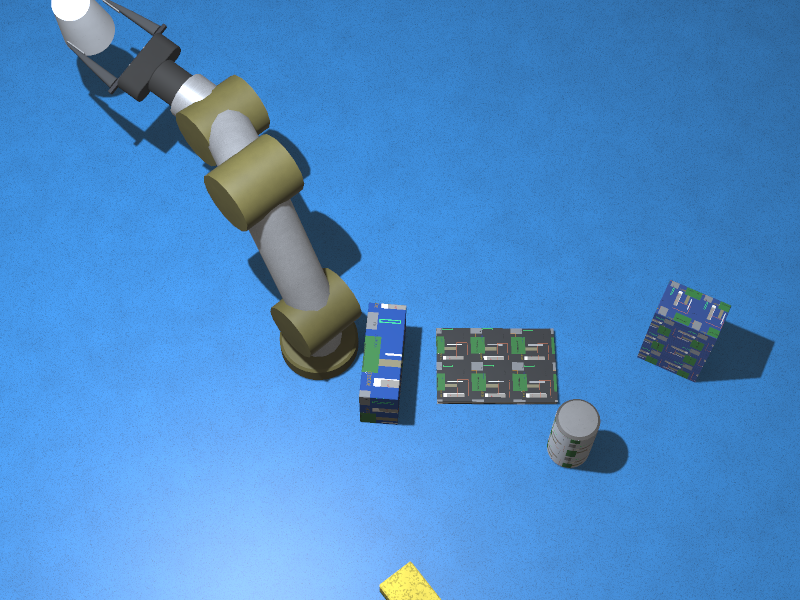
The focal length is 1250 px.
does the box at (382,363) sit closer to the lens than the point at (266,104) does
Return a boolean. true
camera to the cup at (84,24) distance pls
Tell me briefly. It's about 1.87 metres away.
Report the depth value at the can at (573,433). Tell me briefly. 1.83 metres from the camera.
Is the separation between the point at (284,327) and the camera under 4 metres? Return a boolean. true
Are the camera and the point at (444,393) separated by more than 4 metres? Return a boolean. false
